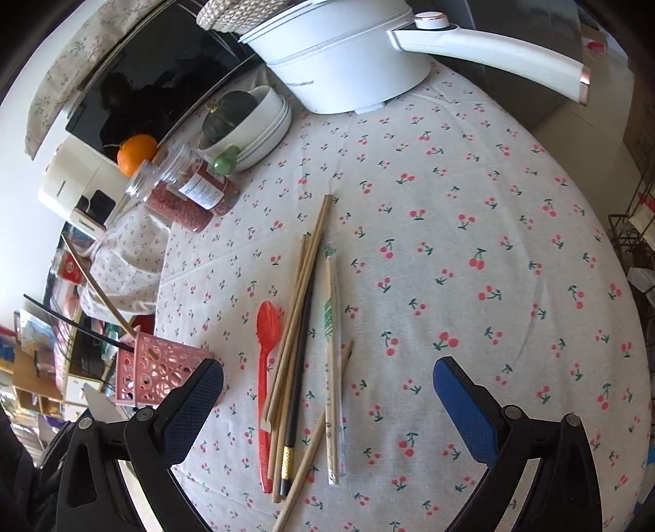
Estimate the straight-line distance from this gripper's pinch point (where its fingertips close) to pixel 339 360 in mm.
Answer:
63

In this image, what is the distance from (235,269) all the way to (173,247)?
0.702 feet

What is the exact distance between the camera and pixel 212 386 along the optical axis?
0.10 m

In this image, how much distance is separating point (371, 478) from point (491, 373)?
114 mm

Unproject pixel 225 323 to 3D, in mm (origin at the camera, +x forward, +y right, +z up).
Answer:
(271, -119, -40)

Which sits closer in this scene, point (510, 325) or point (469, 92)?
point (510, 325)

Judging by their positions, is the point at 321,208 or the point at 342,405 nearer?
the point at 342,405

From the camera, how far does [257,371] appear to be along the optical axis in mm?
227

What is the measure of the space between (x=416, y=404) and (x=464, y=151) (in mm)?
230

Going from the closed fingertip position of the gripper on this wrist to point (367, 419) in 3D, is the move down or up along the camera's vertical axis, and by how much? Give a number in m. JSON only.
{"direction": "down", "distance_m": 0.060}

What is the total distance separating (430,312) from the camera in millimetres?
172

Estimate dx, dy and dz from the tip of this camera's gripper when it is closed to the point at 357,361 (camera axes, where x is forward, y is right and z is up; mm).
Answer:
(57, 21, -20)

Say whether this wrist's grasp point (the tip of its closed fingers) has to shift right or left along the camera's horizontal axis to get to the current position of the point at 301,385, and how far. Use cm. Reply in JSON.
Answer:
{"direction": "left", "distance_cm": 2.4}

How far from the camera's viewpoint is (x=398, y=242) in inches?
7.96

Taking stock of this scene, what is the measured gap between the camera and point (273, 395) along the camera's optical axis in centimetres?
19.7

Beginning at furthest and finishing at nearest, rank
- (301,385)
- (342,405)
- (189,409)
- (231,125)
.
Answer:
(231,125), (301,385), (342,405), (189,409)

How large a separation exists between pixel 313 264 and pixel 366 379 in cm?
11.6

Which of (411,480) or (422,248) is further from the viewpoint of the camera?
(422,248)

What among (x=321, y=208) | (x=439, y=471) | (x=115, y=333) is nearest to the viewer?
(x=439, y=471)

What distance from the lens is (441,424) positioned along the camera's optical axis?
140 millimetres

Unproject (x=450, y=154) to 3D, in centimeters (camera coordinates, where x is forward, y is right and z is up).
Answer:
(20.2, 11.9, 13.1)

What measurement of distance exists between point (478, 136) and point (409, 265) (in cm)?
16.5

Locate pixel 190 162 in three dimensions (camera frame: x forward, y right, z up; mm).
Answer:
(265, -182, 165)

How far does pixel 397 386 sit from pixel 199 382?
132 mm

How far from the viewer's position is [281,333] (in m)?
0.23

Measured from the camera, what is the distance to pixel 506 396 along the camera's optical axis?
0.408 feet

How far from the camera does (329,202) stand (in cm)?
25.2
